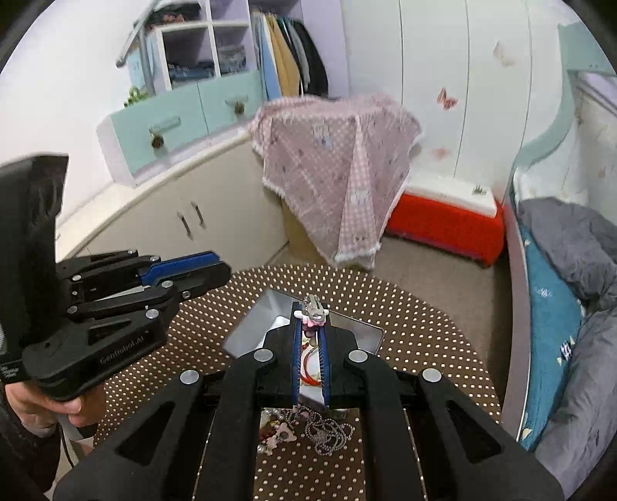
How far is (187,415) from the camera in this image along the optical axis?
0.158ft

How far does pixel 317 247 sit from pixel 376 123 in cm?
64.7

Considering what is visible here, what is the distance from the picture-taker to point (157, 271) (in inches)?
5.26

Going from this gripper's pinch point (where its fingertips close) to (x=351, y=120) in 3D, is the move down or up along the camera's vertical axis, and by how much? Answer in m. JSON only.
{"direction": "up", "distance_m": 0.498}

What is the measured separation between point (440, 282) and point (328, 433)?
1.188 meters

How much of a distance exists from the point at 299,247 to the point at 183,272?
4.002 feet

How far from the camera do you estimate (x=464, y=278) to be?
1.143m

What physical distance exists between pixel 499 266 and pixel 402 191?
2.680 ft

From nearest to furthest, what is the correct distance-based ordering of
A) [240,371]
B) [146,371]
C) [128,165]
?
[240,371]
[146,371]
[128,165]

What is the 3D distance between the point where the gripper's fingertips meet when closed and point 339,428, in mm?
170

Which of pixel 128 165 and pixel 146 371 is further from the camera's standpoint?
pixel 128 165

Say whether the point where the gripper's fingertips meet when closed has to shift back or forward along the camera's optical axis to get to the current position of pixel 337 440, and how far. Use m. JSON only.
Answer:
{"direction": "forward", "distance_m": 0.059}

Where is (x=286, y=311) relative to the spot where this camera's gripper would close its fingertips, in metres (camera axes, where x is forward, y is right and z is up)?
(0.167, -0.028, -0.039)

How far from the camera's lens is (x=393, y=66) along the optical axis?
3.368 ft

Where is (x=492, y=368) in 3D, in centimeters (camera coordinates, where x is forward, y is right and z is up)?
(73.9, 83.9, -52.7)

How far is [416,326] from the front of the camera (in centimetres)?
28.1

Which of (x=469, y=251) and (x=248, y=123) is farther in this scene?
(x=469, y=251)

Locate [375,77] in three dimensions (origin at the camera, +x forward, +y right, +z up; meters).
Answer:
(1.131, 0.418, 1.066)

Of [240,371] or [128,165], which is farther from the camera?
[128,165]

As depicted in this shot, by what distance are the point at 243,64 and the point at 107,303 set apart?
1.258 metres

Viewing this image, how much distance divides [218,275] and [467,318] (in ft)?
4.017

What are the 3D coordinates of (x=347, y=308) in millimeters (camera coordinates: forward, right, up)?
(320, 56, -78)

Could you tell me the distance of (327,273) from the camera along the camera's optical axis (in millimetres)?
374

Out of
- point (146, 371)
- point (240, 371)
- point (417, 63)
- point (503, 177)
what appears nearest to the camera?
point (240, 371)

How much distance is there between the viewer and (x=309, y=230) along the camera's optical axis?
3.791ft

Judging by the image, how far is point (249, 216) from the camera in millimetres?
1089

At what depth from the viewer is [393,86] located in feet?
3.667
